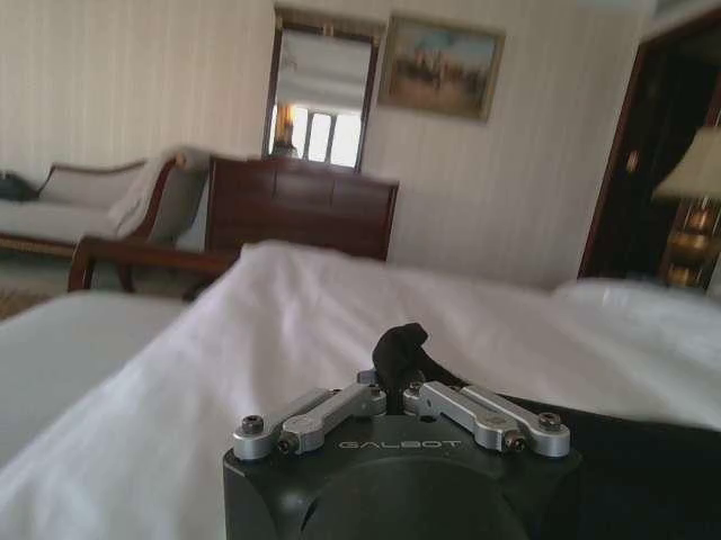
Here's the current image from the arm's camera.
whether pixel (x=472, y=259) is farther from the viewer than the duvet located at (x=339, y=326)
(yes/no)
Yes
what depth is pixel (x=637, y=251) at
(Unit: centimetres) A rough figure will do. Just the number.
323
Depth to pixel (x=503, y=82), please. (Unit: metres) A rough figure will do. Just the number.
3.14
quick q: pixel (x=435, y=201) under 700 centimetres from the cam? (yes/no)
Yes
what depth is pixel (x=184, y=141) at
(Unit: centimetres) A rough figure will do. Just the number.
311
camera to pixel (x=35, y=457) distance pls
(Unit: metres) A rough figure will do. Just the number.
0.37
